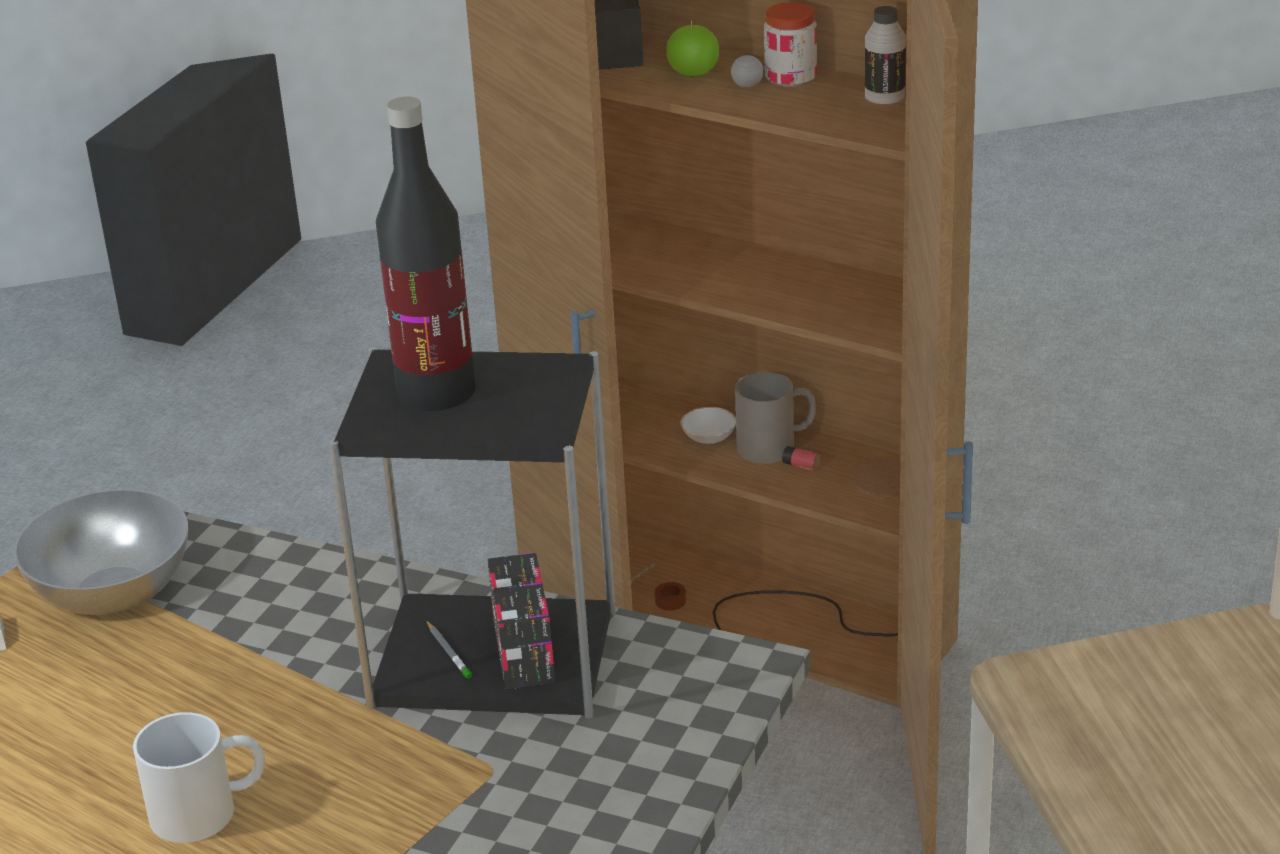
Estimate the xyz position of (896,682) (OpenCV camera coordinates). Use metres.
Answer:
(0.379, 0.377, 3.427)

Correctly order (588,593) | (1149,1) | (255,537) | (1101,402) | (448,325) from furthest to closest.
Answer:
(1149,1)
(1101,402)
(588,593)
(255,537)
(448,325)

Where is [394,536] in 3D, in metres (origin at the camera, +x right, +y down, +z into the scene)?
(-0.256, 0.114, 2.424)

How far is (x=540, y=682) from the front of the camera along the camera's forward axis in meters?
2.325

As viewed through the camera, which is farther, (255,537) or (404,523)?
(404,523)

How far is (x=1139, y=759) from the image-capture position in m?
2.591

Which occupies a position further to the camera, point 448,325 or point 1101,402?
point 1101,402

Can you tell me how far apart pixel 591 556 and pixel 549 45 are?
80.2cm

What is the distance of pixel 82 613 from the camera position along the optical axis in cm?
245.9

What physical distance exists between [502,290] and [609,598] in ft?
3.328

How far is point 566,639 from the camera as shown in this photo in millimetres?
2388

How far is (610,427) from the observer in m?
3.198

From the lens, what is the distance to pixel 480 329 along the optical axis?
14.388ft

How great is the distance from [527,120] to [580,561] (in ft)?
3.458

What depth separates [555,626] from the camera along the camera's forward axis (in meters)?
2.407

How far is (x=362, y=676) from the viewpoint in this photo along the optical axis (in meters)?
2.313

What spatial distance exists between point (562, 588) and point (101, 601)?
119.7cm
